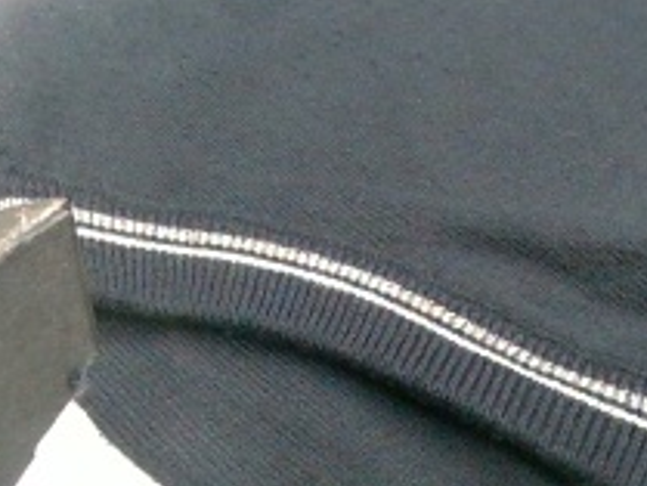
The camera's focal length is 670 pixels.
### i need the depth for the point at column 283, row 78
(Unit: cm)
The point at column 283, row 78 sits about 22.1 centimetres away.

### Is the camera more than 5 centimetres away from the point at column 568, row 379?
Yes

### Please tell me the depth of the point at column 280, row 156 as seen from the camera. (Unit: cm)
Depth: 19.7 centimetres.

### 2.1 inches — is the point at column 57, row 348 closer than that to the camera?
No

